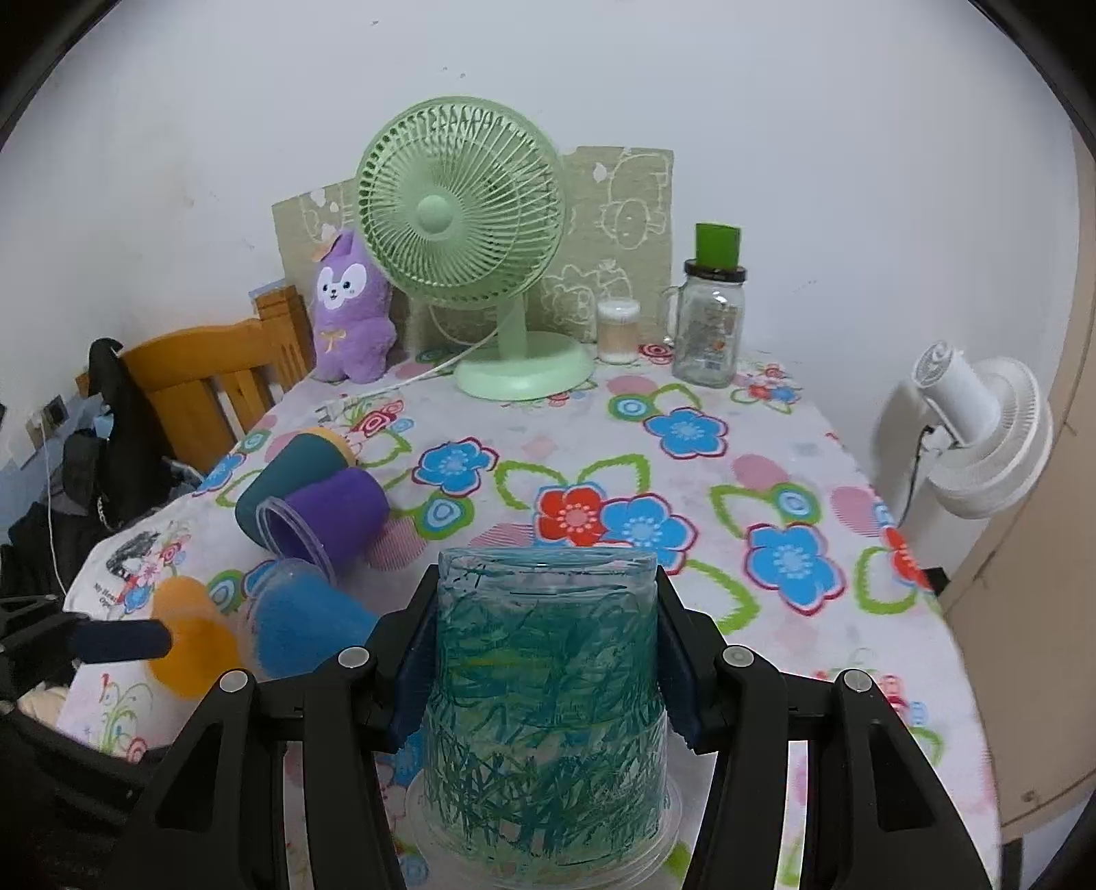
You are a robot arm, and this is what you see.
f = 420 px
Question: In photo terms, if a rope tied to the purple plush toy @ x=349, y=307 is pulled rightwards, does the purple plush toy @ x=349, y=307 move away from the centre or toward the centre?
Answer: Toward the centre.

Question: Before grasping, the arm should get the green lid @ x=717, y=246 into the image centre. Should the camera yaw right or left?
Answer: Right.

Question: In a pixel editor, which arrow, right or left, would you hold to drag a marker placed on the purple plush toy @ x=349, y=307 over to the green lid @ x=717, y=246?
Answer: Right.

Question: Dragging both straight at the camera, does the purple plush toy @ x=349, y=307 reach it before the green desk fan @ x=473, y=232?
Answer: No.

